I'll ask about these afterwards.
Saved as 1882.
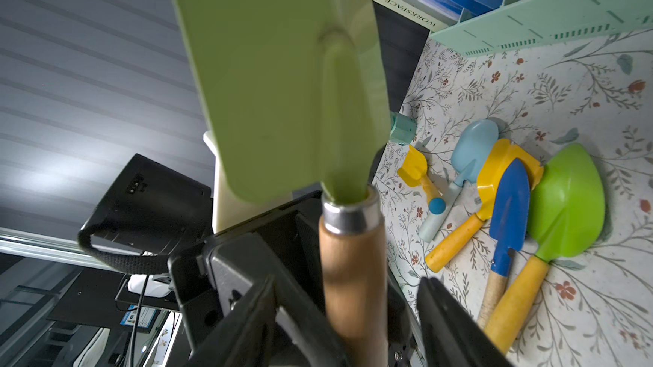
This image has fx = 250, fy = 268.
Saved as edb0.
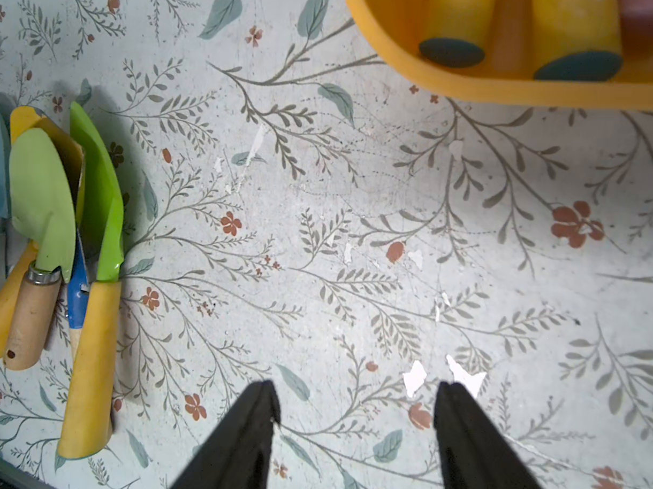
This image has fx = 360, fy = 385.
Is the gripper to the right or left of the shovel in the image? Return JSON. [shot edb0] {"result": "right"}
